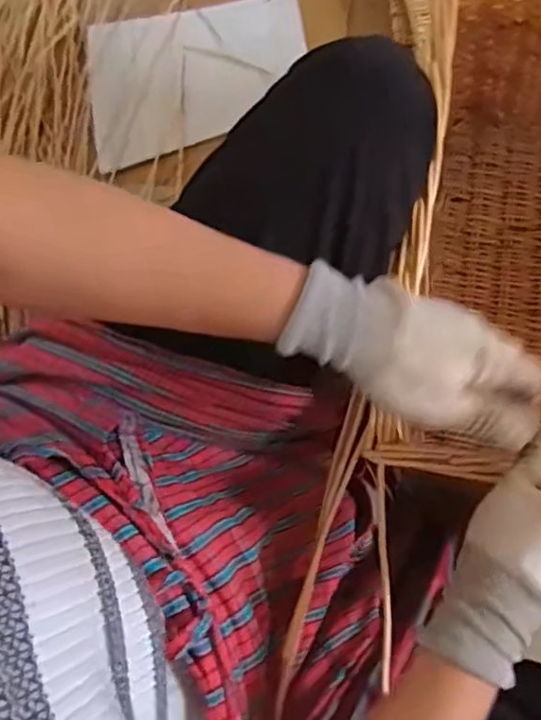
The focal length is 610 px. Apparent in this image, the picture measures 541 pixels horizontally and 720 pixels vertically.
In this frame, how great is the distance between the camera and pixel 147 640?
1.037 feet

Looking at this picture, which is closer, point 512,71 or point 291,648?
point 291,648

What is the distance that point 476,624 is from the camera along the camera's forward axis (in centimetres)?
32.1

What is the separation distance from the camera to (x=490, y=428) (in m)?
0.346

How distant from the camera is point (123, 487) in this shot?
0.389 meters

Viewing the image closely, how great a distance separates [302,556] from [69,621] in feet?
0.624

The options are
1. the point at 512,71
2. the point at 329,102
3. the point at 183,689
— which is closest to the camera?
the point at 183,689

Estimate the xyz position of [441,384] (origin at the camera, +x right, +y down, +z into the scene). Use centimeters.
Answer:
(9.7, 1.3, 32.2)

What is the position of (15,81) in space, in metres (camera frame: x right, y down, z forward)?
(-0.370, -0.429, 1.009)

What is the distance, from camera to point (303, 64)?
431 millimetres

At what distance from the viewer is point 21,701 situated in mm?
243

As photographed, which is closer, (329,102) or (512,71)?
(329,102)

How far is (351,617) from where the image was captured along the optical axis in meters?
0.465

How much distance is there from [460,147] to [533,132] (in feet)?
0.347

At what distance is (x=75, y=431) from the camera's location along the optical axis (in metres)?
0.406

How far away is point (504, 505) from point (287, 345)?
6.20 inches

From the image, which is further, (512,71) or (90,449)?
(512,71)

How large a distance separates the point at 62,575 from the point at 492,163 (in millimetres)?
761

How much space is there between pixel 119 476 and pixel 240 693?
14.4cm

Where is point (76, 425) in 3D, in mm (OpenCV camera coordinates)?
(-111, 38, 407)

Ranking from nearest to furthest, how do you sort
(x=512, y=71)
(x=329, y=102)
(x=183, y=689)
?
(x=183, y=689) < (x=329, y=102) < (x=512, y=71)

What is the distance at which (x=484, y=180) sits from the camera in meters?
0.825

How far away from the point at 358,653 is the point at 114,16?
1.033 meters
